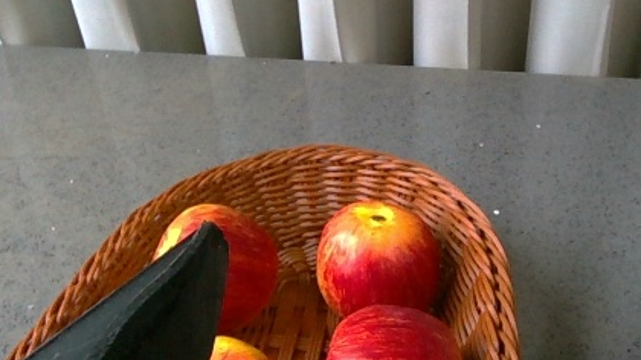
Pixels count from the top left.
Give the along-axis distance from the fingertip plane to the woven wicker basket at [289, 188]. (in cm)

27.0 centimeters.

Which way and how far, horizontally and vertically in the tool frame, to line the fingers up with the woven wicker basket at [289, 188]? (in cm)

9.6 centimeters left, 18.8 centimeters down.

